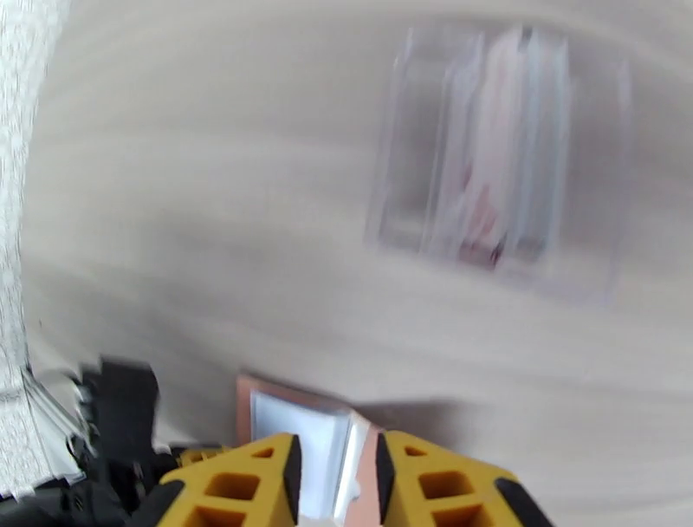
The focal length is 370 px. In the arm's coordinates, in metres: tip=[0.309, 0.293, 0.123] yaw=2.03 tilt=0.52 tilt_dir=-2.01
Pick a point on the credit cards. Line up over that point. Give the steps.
Credit cards: pixel (490, 199)
Spot straight below the gripper: (419, 341)
Error right in the image ≈ 0.035 m
Error up in the image ≈ 0.071 m
Image right, in the arm's axes = (cos(yaw), sin(yaw)) = (cos(2.03), sin(2.03)) = (-0.443, 0.896)
Image up, in the arm's axes = (-sin(yaw), cos(yaw)) = (-0.896, -0.443)
Move = error right × image right + error up × image up = 0.035 × (-0.443, 0.896) + 0.071 × (-0.896, -0.443) = (-0.079, 0.000) m
New position = tip + move = (0.309, 0.293) + (-0.079, 0.000) = (0.230, 0.293) m
Distance to move = √((-0.079)² + 0.000²) = 0.079 m
Already lined up (within 0.02 m)? 0.079 ≥ 0.02, so no
